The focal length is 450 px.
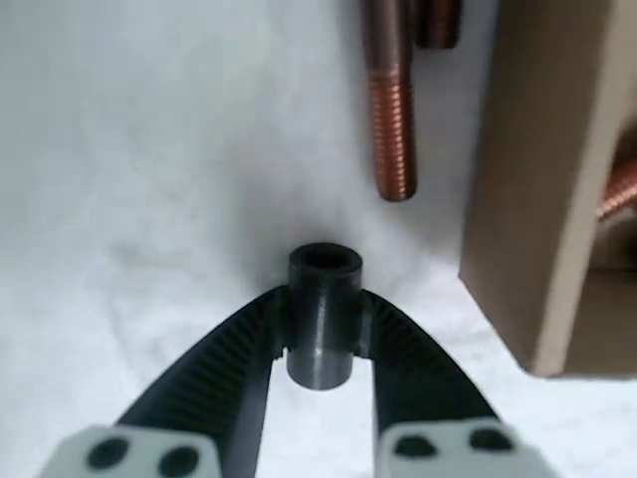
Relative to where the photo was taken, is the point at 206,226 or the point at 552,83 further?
the point at 206,226

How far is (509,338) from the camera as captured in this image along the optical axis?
0.348ft

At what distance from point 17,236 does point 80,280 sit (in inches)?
0.79

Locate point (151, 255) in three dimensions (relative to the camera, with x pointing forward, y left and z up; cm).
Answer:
(13.1, 4.7, -0.7)

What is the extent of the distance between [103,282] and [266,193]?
0.054 m

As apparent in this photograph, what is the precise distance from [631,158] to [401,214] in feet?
0.215

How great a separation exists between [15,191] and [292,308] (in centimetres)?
7.9

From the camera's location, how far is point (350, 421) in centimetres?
16.6

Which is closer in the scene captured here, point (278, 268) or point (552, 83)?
point (552, 83)

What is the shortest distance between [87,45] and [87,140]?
2.3cm

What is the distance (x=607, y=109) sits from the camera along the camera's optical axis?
0.245 feet

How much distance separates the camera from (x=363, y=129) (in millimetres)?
124

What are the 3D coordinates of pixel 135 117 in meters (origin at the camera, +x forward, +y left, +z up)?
(0.114, 0.045, 0.029)

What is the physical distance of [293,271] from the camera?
11.5 centimetres

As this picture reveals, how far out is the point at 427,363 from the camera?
9.4cm

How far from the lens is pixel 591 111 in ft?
0.249

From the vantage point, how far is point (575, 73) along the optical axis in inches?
3.16

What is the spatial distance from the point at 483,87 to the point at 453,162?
21 millimetres

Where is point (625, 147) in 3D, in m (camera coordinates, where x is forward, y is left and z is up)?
(0.128, -0.089, 0.024)

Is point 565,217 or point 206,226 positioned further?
point 206,226

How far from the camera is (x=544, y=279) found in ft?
0.297
